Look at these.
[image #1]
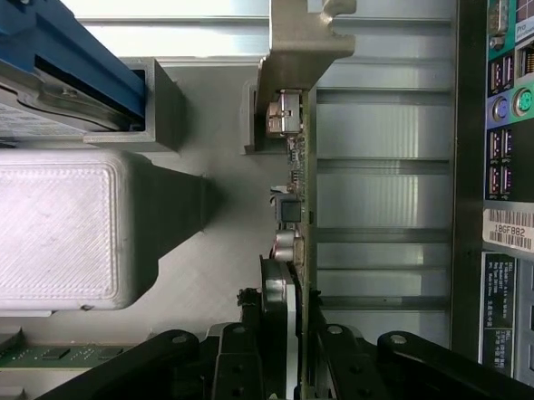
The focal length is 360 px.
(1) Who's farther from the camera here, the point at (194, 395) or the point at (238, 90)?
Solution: the point at (238, 90)
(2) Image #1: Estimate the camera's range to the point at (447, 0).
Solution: 20.0 centimetres
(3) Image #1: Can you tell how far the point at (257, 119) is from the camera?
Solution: 16.7 centimetres
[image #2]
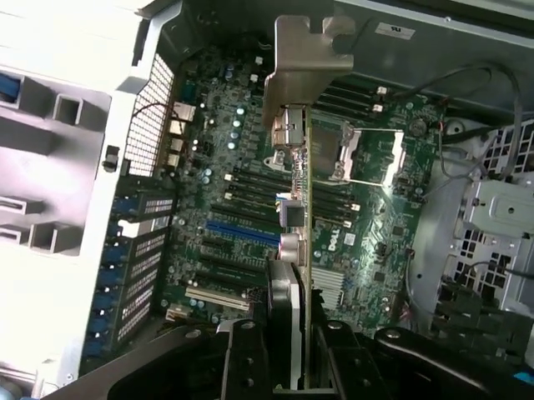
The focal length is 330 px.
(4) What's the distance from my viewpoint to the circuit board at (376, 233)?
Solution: 38.8 centimetres
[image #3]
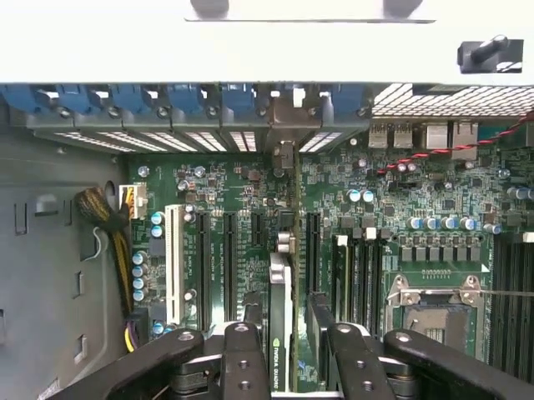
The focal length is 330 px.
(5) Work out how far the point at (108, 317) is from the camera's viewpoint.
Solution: 22.4 centimetres
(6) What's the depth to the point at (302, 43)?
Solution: 9.3 centimetres
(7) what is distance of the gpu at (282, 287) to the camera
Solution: 17.6 centimetres
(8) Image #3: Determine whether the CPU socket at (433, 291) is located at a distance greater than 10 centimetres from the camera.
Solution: yes
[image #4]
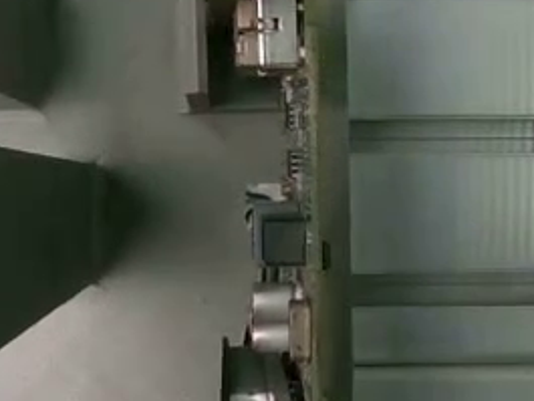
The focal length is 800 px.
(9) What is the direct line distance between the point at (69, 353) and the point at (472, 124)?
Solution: 11.8 centimetres
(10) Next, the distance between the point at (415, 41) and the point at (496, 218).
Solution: 5.0 centimetres
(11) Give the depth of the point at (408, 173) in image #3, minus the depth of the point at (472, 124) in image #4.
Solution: 3.7 centimetres
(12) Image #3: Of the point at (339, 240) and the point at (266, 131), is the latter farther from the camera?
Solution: no
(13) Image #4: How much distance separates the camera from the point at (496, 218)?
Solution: 20.8 centimetres
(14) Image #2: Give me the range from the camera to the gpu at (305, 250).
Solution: 13.7 centimetres
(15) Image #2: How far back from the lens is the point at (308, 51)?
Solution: 10.4 centimetres
